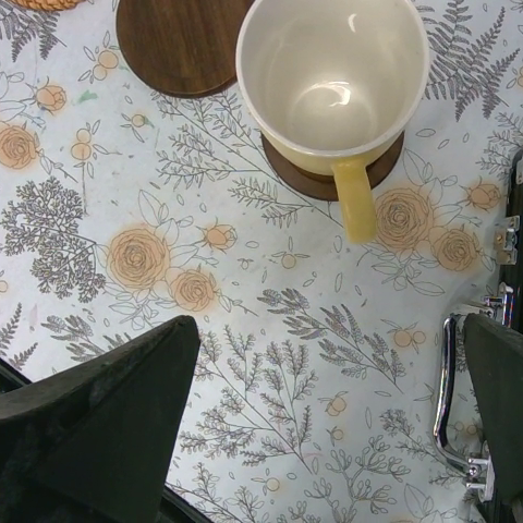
Q1. right shift needed to reach the dark brown coaster at [175, 33]? Return a boolean.
A1. false

Q2. Robot, how far are your fingertips from the yellow cup? A rough figure will do. Write numbers in words.
A2. eighteen centimetres

